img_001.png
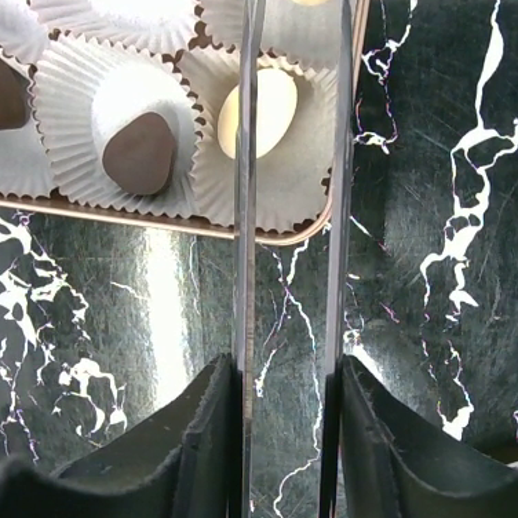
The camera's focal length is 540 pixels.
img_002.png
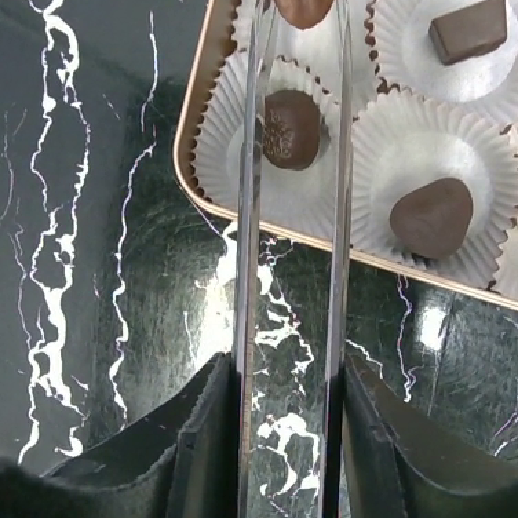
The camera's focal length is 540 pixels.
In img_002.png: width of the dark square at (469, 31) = 1.9 cm
